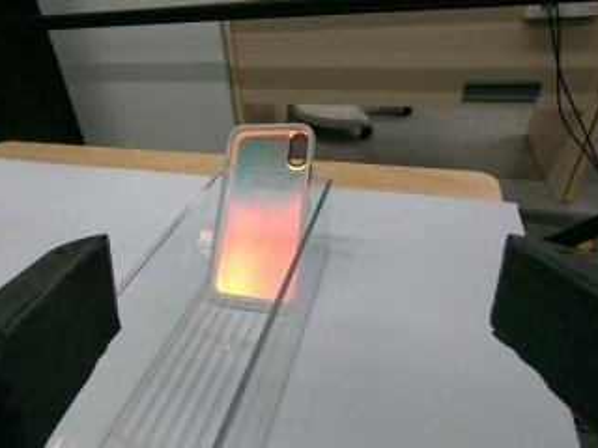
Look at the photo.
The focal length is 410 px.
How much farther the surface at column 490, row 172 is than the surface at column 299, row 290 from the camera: 140.8 cm.
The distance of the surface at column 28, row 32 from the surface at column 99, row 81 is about 33.6 cm.
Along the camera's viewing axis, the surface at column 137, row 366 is 26.2 cm out.
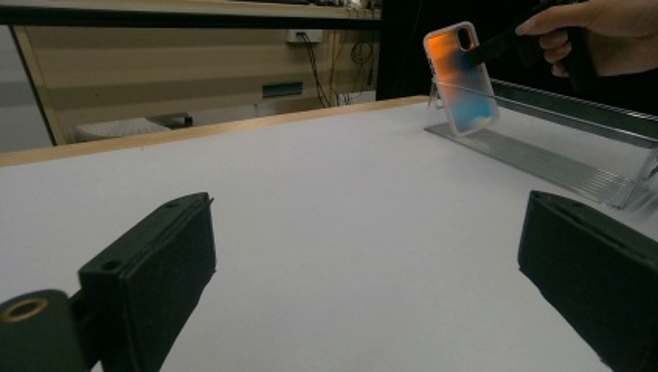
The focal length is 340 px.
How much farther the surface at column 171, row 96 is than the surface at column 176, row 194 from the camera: 103.6 cm.
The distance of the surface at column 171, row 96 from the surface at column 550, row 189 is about 135.6 cm.
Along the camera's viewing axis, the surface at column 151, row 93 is 128.9 cm out.
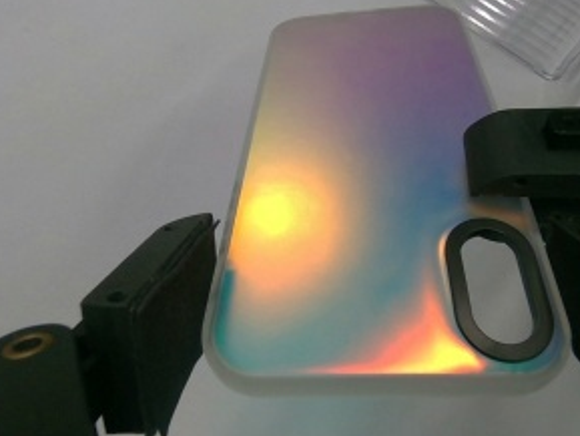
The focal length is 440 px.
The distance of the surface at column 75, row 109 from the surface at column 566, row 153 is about 25.6 cm.
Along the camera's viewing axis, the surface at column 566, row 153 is 9.4 cm out.
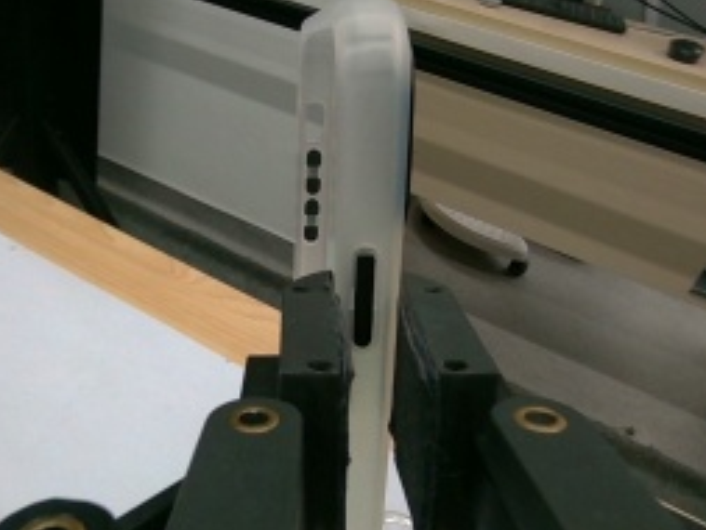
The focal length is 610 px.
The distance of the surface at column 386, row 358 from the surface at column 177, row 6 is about 159.4 cm.
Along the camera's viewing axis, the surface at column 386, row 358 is 9.8 cm out.
